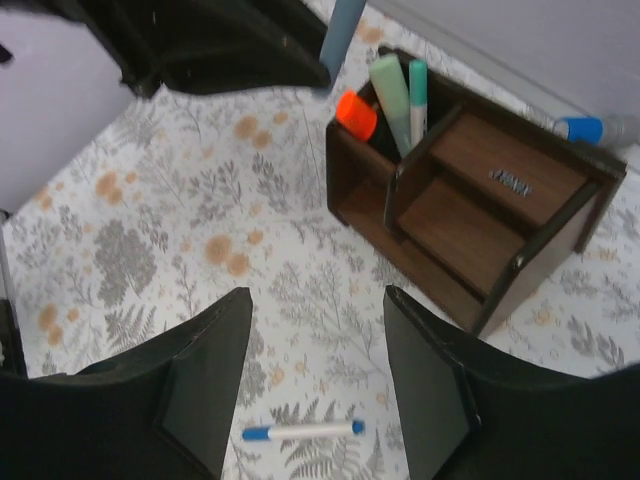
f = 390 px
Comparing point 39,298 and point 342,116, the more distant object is point 39,298.
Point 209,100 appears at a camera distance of 606 mm.
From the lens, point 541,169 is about 246 mm away.
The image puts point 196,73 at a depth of 199 mm.
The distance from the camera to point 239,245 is 483 mm.
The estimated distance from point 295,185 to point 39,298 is 446 mm.
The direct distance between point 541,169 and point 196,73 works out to 212 mm.
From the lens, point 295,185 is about 482 mm away.
